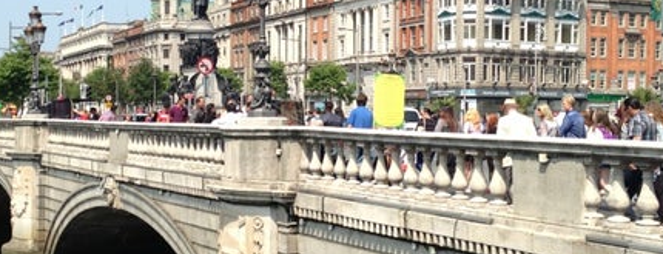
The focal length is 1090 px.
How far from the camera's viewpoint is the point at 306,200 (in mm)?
13088

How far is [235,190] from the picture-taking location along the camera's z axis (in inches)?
542

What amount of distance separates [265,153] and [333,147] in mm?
920

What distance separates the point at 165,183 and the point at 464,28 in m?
62.0

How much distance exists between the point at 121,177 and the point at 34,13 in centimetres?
1431

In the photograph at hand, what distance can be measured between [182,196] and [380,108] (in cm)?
355

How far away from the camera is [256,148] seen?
13618 mm

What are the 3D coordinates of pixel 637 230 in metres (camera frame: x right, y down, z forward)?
(2.29, 0.77, 8.22)

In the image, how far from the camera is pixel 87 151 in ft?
71.8

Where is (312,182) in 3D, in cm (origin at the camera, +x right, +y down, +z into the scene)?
(-23, 67, 1317)

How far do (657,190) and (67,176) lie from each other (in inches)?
642

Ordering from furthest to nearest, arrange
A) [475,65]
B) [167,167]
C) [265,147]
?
1. [475,65]
2. [167,167]
3. [265,147]

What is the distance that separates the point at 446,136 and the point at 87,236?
16.4m

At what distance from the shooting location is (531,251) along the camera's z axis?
9.19 meters

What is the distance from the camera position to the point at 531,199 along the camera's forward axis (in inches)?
370

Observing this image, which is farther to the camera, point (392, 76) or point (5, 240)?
point (5, 240)

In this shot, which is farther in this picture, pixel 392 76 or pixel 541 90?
pixel 541 90

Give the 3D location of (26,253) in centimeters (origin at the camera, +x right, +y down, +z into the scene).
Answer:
(-723, 300, 2574)

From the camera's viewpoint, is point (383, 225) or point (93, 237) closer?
point (383, 225)

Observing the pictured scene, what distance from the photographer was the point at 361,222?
11797 mm

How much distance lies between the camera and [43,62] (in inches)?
2819

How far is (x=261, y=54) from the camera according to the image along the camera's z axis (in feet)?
53.8

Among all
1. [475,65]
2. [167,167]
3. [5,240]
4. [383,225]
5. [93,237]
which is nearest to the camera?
[383,225]
